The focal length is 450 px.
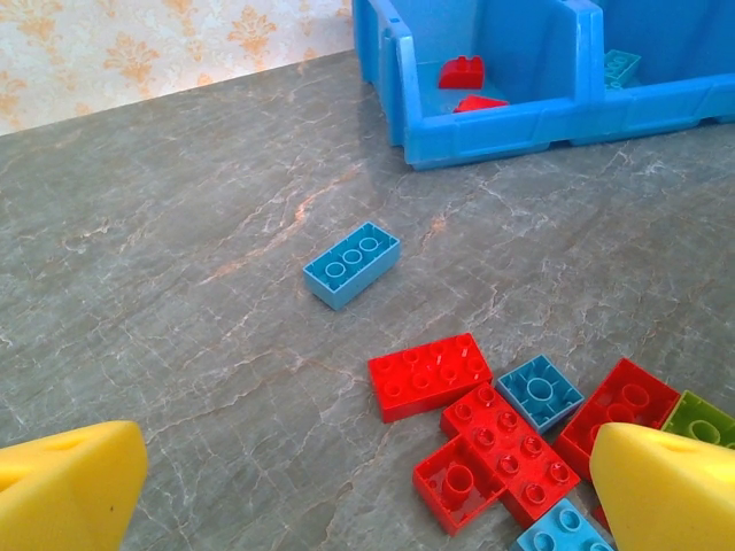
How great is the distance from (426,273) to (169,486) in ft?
0.672

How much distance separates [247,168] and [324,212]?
0.101 meters

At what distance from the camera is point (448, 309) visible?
0.301 metres

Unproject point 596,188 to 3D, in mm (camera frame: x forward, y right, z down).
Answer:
(377, 197, -74)

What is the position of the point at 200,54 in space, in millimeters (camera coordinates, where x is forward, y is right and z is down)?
(536, -193, -266)

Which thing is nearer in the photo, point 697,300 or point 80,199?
point 697,300

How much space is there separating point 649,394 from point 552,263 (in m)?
0.114

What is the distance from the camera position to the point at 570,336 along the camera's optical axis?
283mm

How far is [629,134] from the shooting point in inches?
16.17

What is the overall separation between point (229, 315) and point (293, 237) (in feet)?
0.273

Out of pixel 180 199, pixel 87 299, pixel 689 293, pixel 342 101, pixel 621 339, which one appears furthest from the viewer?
pixel 342 101

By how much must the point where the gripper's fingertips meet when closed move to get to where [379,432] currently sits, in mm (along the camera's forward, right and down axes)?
(155, 9, 51)

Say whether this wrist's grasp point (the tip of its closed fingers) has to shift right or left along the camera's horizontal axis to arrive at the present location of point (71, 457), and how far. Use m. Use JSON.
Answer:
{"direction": "left", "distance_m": 0.049}

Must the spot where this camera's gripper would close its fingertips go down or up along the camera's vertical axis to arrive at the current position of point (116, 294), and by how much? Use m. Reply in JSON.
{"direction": "up", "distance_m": 0.022}

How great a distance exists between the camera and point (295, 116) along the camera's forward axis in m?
0.478

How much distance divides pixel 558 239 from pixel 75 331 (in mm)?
351

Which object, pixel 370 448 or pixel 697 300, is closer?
pixel 370 448

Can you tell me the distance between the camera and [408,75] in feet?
1.106

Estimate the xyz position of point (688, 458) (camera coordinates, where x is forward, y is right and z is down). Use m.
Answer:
(0.074, 0.054, 0.030)

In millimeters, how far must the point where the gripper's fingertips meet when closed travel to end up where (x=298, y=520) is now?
157

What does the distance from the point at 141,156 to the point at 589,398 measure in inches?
17.05

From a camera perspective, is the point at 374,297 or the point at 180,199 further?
the point at 180,199

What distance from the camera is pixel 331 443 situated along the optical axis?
24.5 cm

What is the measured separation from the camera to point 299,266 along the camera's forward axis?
1.094 feet

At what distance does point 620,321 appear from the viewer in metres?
0.289

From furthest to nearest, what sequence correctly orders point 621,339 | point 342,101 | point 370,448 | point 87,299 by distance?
point 342,101 → point 87,299 → point 621,339 → point 370,448

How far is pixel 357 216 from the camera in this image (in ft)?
1.204
